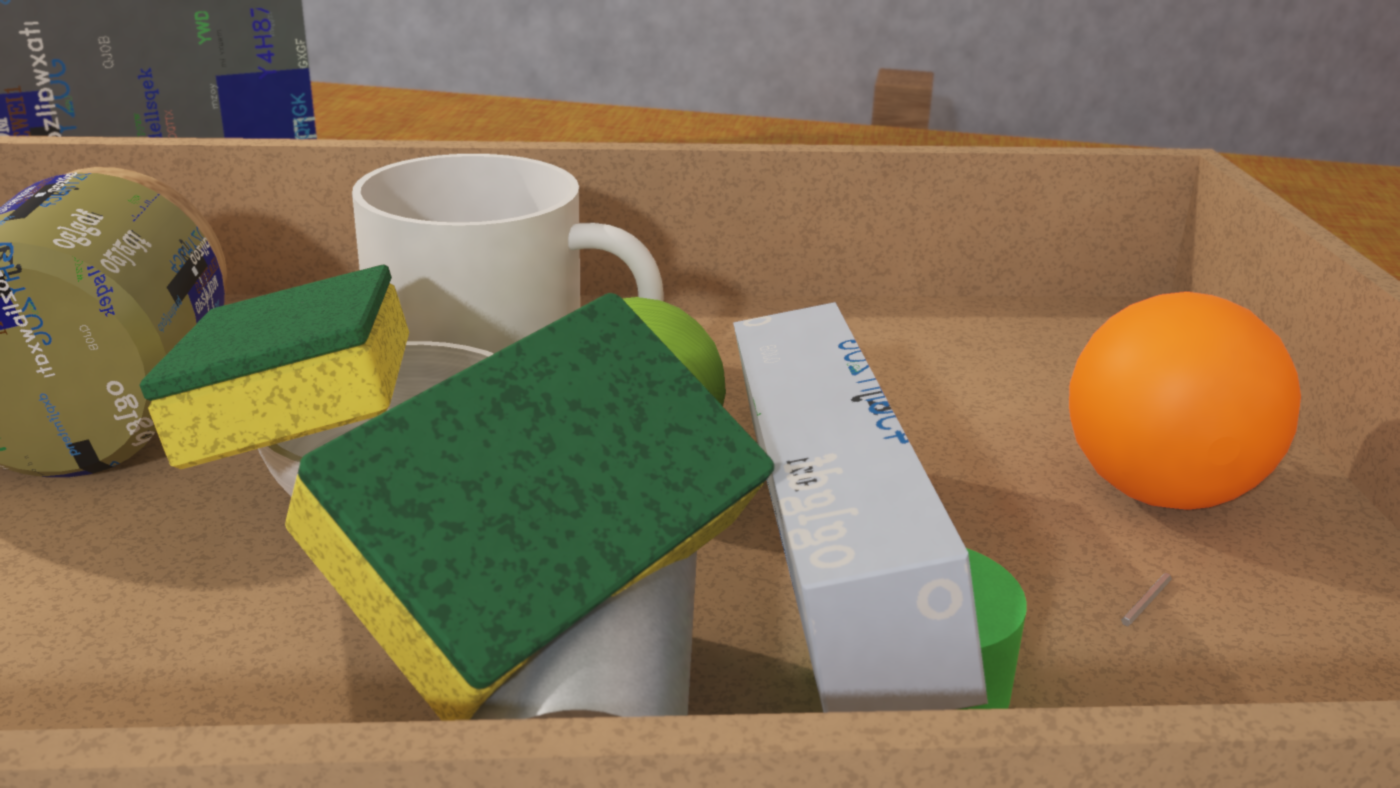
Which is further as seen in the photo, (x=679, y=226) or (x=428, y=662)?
(x=679, y=226)

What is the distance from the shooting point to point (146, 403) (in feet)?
1.46

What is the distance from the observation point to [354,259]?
605 mm

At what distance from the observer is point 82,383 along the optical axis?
438 millimetres

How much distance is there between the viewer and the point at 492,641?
0.926ft

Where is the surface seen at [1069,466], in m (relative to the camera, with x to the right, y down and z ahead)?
(0.140, 0.027, 0.490)

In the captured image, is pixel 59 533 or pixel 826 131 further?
pixel 826 131

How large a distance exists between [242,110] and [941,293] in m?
0.41

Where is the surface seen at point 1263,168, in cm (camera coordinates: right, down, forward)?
(37.0, -14.8, 85.0)

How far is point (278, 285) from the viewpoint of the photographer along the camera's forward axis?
23.96 inches

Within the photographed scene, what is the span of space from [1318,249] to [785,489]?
0.963 feet

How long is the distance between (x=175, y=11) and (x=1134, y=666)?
0.59 m

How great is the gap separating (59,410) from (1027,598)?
33.1 centimetres

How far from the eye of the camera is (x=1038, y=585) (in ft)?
1.38

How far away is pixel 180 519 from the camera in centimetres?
44.0

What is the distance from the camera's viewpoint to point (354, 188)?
1.641 feet
